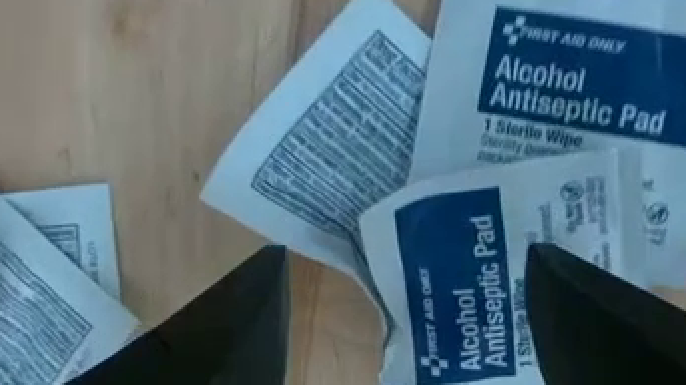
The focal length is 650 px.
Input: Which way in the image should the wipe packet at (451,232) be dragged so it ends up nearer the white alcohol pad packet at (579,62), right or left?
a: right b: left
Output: a
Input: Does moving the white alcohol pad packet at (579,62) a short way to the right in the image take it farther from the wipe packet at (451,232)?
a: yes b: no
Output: a
